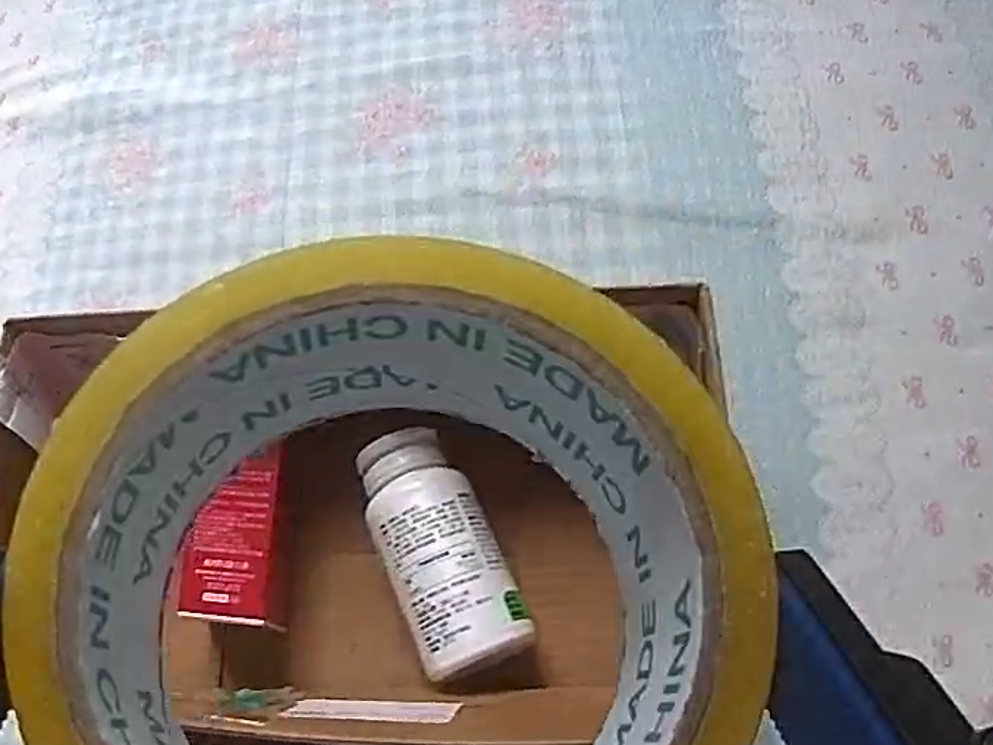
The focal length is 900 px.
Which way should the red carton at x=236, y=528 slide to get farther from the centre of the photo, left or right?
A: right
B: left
B
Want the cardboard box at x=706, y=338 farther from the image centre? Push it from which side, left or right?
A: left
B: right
A
